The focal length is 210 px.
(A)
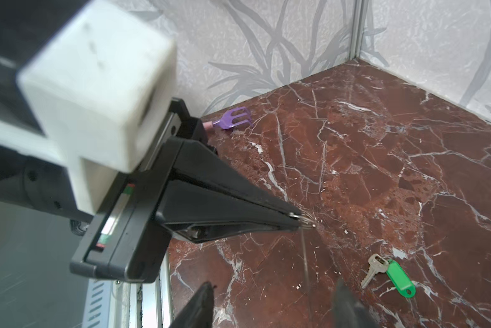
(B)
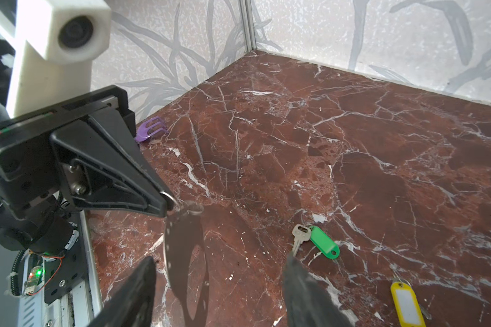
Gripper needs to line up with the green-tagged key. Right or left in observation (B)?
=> right
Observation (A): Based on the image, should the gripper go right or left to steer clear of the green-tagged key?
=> left
